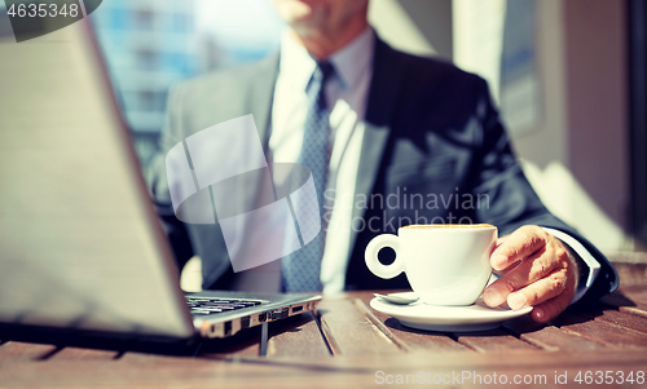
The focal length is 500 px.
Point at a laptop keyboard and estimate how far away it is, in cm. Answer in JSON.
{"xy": [218, 305], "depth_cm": 43.2}
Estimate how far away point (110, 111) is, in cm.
28.0
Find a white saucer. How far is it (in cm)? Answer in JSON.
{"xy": [447, 314], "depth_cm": 41.4}
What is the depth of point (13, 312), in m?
0.361
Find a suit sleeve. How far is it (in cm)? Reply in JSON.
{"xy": [519, 193], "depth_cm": 90.5}
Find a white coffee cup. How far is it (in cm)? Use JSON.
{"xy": [439, 260], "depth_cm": 45.2}
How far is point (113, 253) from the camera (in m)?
0.301
